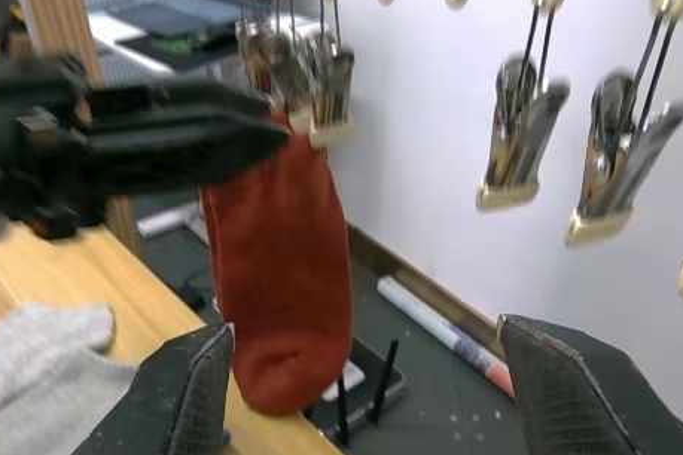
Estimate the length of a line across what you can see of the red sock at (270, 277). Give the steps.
True span ≈ 8.3 cm
Edges: (216, 286), (349, 266)
Span in the image = √((349 − 216)² + (286 − 266)²) = 134 px
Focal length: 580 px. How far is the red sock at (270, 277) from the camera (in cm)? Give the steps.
Depth = focal length × true span / span in the image = 580 × 8.3 / 134 = 35.9 cm
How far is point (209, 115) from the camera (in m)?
0.20
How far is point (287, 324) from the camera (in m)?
0.37
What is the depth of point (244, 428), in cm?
36.7
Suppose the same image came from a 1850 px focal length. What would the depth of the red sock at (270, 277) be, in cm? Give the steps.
Depth = focal length × true span / span in the image = 1850 × 8.3 / 134 = 114.6 cm
